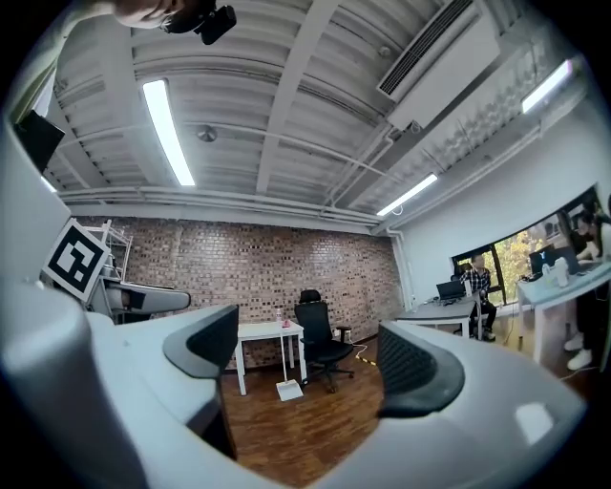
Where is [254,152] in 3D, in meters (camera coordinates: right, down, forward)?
(-0.692, -1.158, 1.649)

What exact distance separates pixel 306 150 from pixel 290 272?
1.826 m

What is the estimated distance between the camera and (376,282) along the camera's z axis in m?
2.919

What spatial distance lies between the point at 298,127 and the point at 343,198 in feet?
5.298

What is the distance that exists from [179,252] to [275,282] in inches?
60.44

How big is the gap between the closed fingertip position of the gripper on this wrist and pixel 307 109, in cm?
180.5

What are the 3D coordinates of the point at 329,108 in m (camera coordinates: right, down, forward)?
(0.239, -1.407, 1.199)

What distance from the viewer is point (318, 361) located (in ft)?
3.933

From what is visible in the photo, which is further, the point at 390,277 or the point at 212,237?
the point at 390,277

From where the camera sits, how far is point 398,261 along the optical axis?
3.381 m

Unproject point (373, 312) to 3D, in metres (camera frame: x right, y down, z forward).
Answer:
(1.361, 1.478, 2.614)

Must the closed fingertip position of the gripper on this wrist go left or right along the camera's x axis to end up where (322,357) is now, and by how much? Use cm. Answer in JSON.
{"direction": "right", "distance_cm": 16.0}

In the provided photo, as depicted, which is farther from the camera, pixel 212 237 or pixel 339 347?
pixel 212 237

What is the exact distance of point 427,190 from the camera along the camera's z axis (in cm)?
213.5

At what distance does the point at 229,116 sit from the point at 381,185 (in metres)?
2.648

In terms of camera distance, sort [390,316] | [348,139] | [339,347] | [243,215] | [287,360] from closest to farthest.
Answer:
1. [339,347]
2. [348,139]
3. [287,360]
4. [243,215]
5. [390,316]

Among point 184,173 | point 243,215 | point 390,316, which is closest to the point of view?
point 184,173

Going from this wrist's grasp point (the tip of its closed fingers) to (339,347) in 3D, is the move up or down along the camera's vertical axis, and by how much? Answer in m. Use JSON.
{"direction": "down", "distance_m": 1.202}

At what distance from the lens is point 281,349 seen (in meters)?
1.794

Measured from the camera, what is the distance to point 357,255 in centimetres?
295.9

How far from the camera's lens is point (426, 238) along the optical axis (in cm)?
269.4

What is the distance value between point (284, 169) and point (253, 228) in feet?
3.518

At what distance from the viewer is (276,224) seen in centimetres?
248.6

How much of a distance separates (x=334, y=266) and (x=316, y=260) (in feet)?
1.275

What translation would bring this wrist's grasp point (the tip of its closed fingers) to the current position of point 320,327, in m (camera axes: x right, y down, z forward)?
(0.179, 1.093, 1.628)

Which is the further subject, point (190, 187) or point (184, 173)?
point (190, 187)

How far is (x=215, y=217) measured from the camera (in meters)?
2.097
